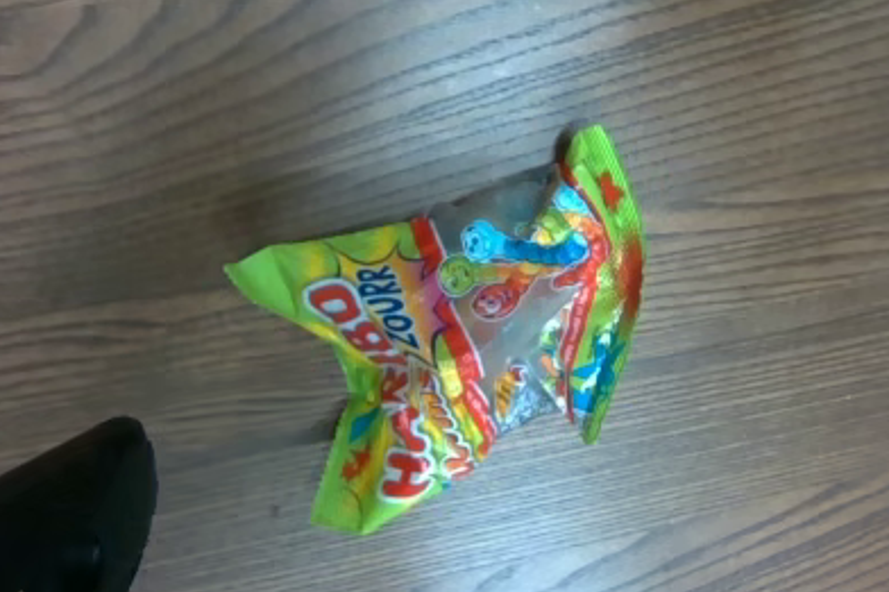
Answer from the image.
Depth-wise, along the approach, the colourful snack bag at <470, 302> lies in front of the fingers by 170 millimetres.
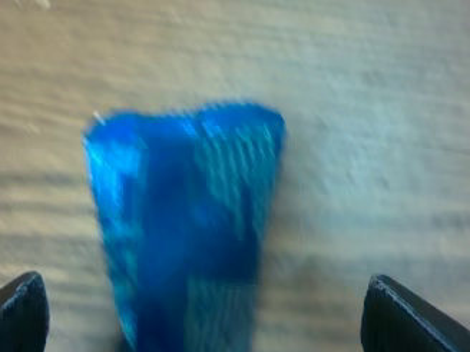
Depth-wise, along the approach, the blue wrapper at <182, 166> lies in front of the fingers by 46 millimetres.
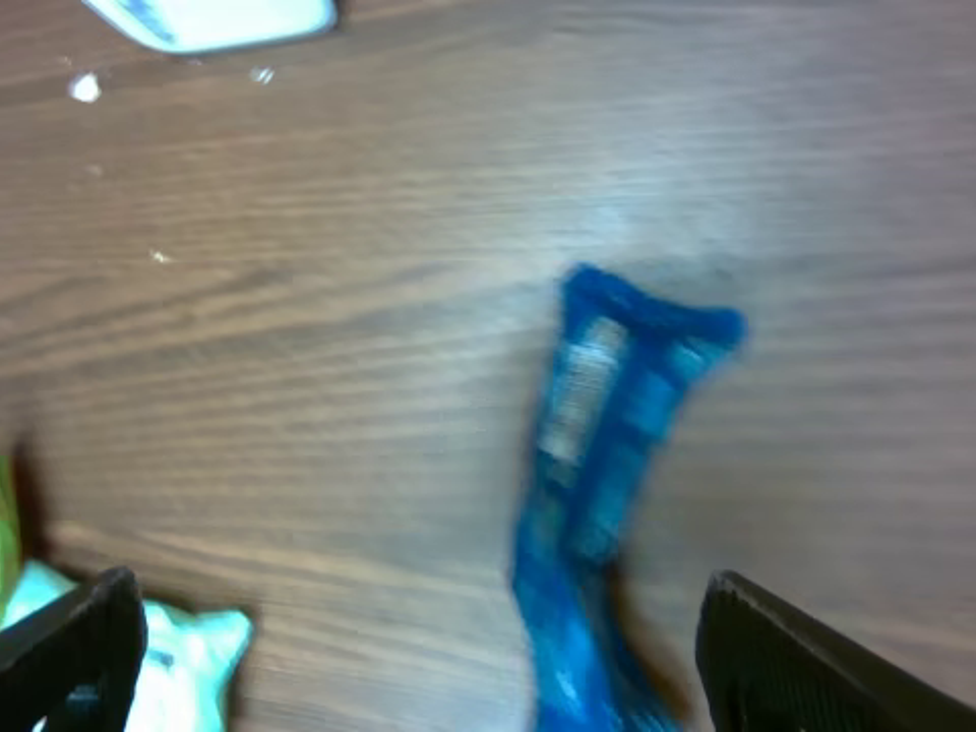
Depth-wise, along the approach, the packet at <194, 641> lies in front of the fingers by 131 millimetres.
